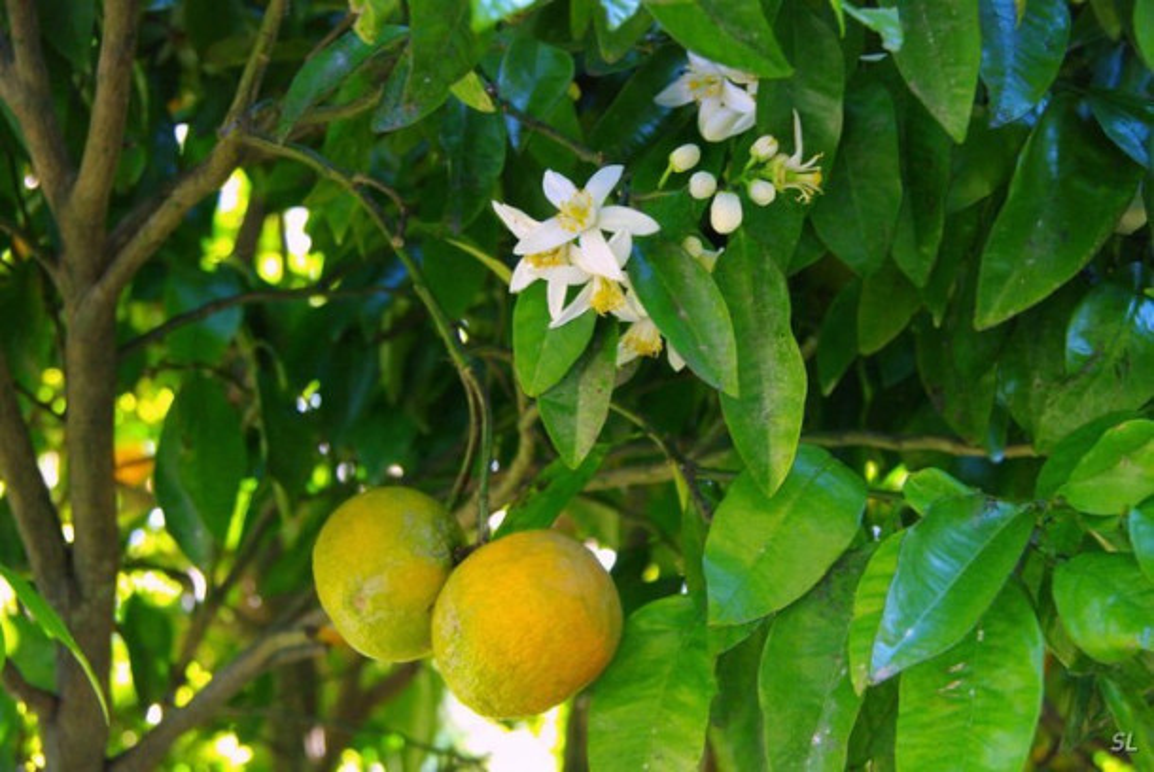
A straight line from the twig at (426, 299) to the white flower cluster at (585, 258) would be 103 millimetres long.
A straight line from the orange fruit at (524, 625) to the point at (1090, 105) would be 322 millimetres long.
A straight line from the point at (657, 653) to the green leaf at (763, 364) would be 116 millimetres long.
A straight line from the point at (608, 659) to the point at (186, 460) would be 375 millimetres long.
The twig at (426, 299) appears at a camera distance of 1017 millimetres.
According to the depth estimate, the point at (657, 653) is 960 millimetres from the camera.
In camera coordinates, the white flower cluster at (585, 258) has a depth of 936 millimetres.
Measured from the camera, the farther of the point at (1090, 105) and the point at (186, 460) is the point at (186, 460).
